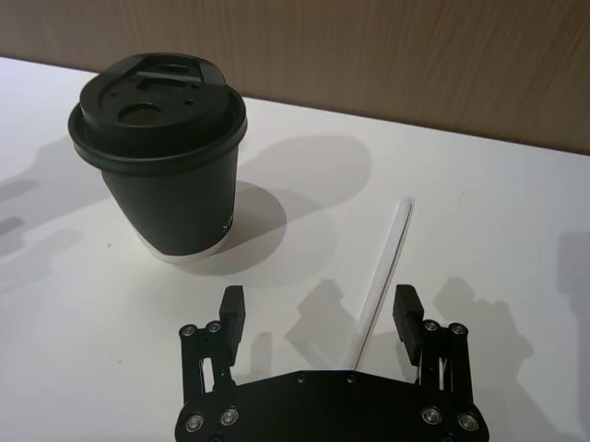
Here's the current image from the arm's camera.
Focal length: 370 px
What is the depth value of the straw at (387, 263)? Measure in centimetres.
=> 25.1
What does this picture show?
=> It shows an open black gripper in front of a lidded black cup and a thin white straw-like stick on a white surface.
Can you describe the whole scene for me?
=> A black takeaway cup with a black lid stands on a white surface, and a thin white stick that looks like a wrapped straw lies to its right. A black two-fingered gripper reaches in from the bottom edge, with its fingers apart. Behind the white surface is a brown panel that looks like wood, and soft shadows fall across the surface.
